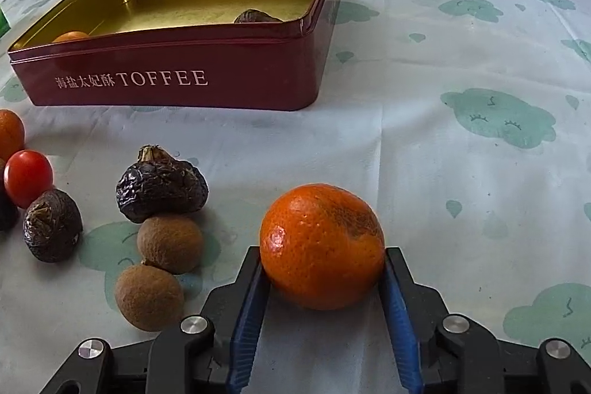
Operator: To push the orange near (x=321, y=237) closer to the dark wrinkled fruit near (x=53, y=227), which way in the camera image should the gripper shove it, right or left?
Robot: left
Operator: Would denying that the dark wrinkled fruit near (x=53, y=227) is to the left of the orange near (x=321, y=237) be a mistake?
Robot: yes
